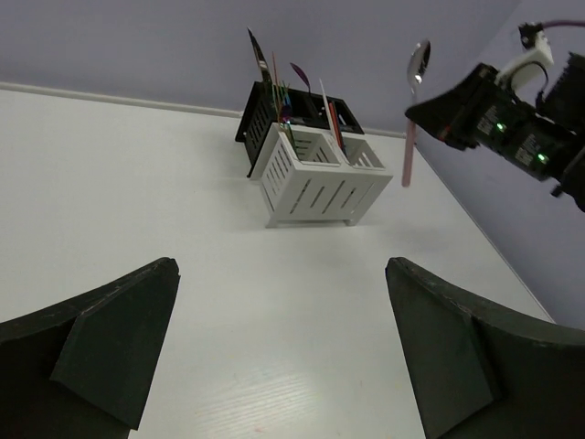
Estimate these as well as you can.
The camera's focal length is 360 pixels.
> Where is the pink handle at pixel (x=411, y=128) left-right relative to the gripper fingers, and how far (cm)? Roughly is fine.
17 cm to the right
> How far in front of the end effector tip, along its axis, is the pink handle at pixel (x=411, y=128) (cm)? Roughly is fine.
35 cm
